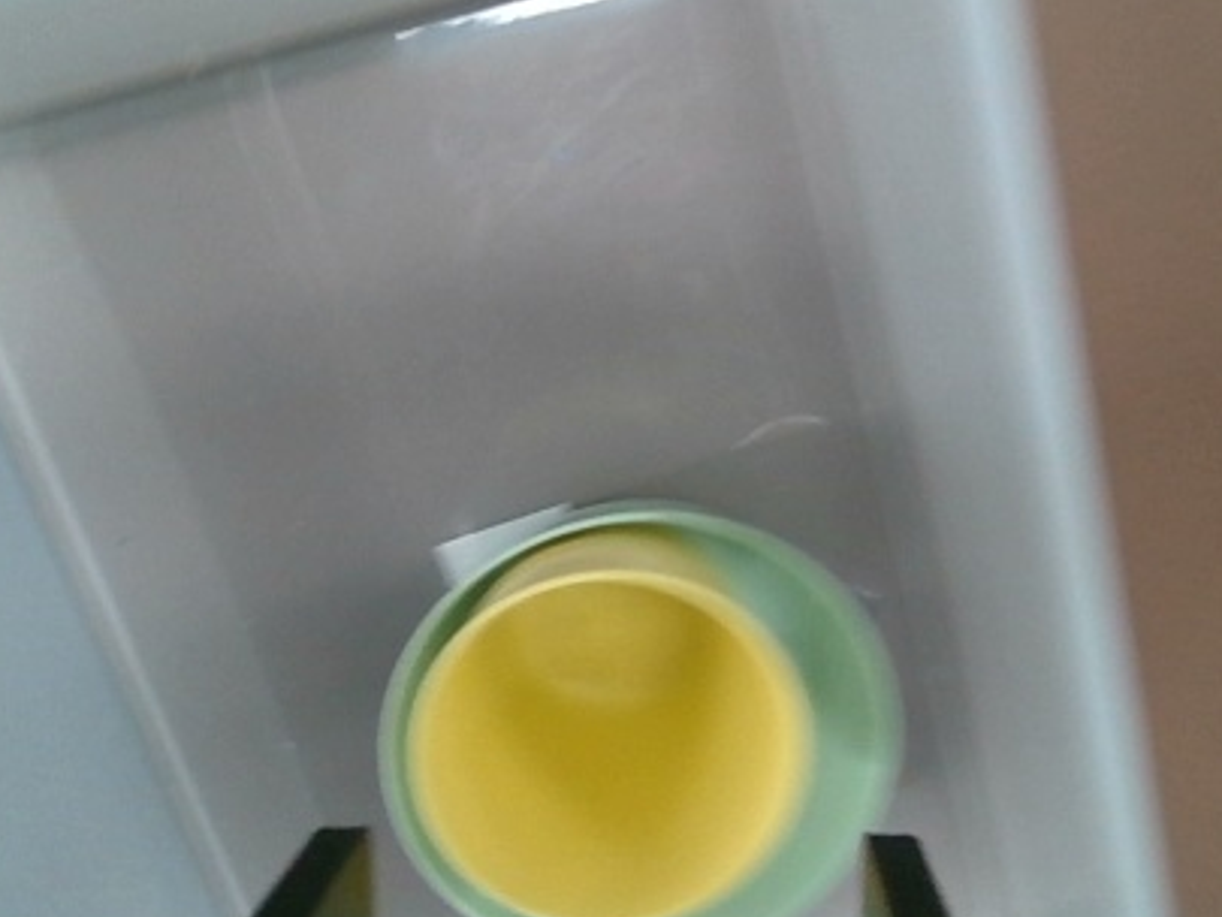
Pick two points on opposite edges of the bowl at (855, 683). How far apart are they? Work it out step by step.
Physical size ≈ 11.6 cm
Edge pixels: (412, 855), (873, 624)
Size in pixels = √((873 − 412)² + (855 − 624)²) = 516 px
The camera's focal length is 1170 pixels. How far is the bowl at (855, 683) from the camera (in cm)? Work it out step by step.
Distance from the camera = focal length × physical size ÷ size in pixels = 1170 × 11.6 ÷ 516 = 26.3 cm
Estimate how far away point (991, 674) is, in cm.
30.8
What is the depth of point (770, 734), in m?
0.26
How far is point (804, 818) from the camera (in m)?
0.30
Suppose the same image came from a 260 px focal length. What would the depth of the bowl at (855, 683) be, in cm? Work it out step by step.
Distance from the camera = focal length × physical size ÷ size in pixels = 260 × 11.6 ÷ 516 = 5.8 cm
